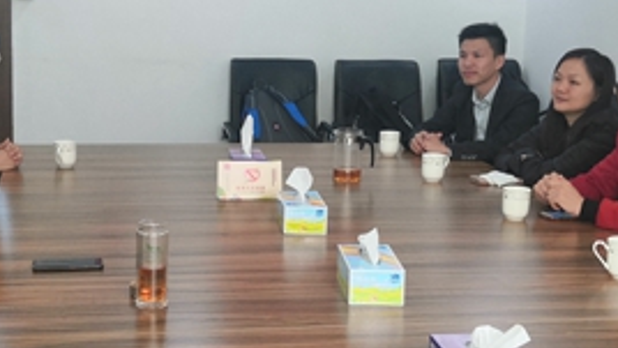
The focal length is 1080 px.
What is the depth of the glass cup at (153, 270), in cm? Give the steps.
Endpoints: (151, 221), (150, 309)
Actual size ≈ 18.0 cm
Size in pixels = √((151 - 150)² + (309 - 221)²) = 88 px
Depth = focal length · actual size / size in pixels = 1080 · 18.0 / 88 = 220.9 cm
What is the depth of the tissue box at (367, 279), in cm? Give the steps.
Endpoints: (337, 275), (405, 275)
Actual size ≈ 15.3 cm
Size in pixels = 405 - 337 = 68 px
Depth = focal length · actual size / size in pixels = 1080 · 15.3 / 68 = 243.0 cm
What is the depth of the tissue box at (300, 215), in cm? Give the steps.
Endpoints: (279, 213), (328, 213)
Actual size ≈ 13.7 cm
Size in pixels = 328 - 279 = 49 px
Depth = focal length · actual size / size in pixels = 1080 · 13.7 / 49 = 302.0 cm
